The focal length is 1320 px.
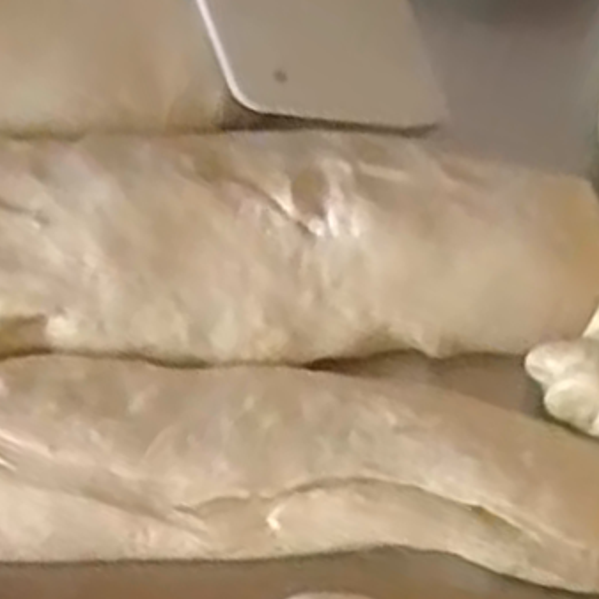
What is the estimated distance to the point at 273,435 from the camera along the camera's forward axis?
508mm

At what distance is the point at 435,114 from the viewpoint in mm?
602

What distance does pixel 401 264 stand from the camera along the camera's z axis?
53.9 centimetres

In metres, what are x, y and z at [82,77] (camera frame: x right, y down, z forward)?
(-0.094, -0.095, 0.583)

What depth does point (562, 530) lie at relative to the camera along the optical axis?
0.506 metres

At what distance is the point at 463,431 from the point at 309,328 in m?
0.078

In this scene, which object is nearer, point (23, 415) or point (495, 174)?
point (23, 415)

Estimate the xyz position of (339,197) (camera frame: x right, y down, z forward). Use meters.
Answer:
(0.016, -0.041, 0.541)

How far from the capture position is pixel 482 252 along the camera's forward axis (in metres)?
0.543

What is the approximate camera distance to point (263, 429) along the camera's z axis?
20.04 inches

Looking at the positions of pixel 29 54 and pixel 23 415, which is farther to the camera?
pixel 29 54

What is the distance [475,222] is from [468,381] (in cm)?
6.9

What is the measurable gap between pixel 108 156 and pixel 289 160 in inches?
2.95

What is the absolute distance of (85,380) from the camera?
1.707 ft

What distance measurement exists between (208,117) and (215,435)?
158 mm

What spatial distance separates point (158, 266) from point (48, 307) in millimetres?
47

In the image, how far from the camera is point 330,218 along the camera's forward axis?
0.536 m

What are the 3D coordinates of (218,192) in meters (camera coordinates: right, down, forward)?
(-0.033, -0.044, 0.549)

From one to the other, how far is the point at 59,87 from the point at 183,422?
6.61 inches

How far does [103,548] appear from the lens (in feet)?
1.658
